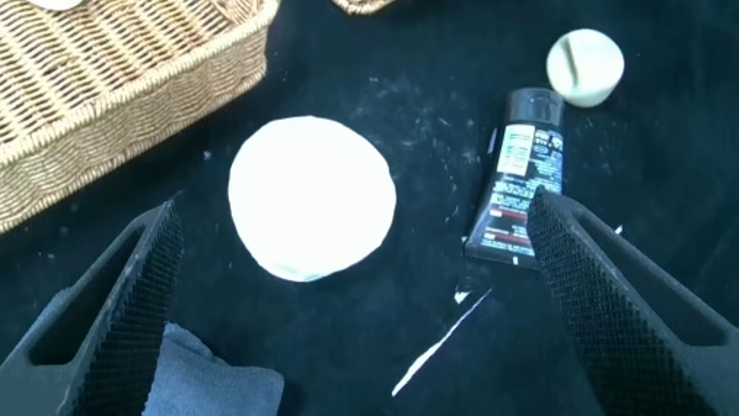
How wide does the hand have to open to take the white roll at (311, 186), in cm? 10.4cm
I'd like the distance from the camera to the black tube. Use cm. 33.4cm
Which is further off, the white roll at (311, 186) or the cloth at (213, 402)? The white roll
